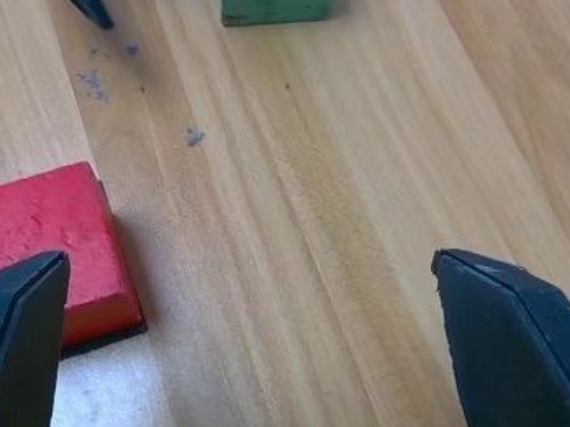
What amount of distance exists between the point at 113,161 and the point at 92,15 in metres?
0.049

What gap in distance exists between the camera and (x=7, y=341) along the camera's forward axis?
0.275 ft

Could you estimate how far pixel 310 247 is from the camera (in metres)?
0.211

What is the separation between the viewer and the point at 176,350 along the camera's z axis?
193mm

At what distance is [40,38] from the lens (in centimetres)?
22.9

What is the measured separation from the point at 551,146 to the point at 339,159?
0.071m

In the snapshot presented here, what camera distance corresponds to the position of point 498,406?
9.7cm

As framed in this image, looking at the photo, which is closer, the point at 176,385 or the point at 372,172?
the point at 176,385

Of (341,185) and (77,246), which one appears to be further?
(341,185)

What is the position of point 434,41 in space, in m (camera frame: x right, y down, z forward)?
(0.053, -0.061, 0.245)

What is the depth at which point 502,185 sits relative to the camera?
226mm

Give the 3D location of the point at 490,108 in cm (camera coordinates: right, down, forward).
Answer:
(6.9, -3.6, 23.7)

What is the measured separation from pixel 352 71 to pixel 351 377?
4.23 inches

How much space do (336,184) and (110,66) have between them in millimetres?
90

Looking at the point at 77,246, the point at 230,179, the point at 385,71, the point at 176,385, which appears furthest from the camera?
the point at 385,71

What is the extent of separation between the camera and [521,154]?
0.231m

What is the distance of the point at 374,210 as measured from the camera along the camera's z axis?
0.715 feet

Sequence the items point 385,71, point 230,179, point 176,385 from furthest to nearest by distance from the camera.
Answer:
1. point 385,71
2. point 230,179
3. point 176,385

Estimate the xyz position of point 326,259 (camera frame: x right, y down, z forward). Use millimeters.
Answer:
(13, 15, 210)

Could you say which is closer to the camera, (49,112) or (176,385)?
(176,385)

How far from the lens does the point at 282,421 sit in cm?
18.9

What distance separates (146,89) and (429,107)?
9.9 centimetres

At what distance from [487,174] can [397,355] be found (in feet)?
0.229
